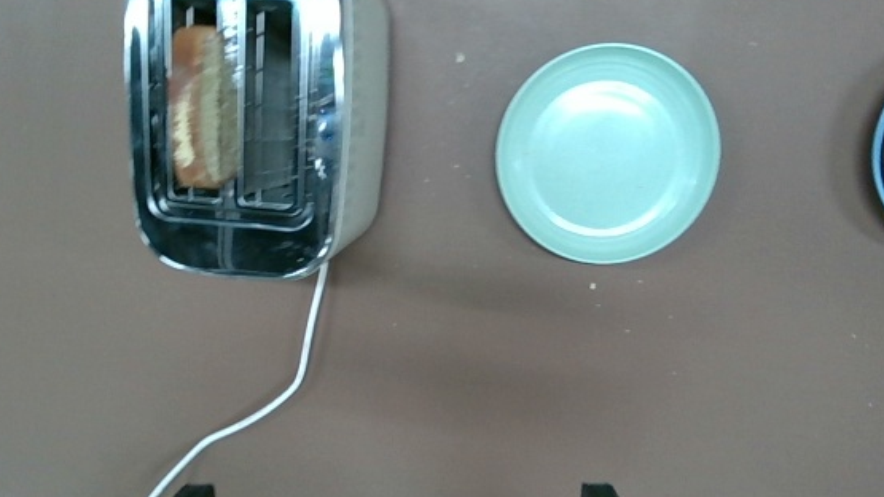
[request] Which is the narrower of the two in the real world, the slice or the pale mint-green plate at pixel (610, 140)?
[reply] the slice
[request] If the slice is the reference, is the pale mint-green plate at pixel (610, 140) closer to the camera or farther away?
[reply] farther
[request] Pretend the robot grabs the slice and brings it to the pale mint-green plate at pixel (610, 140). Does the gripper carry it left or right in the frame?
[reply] right
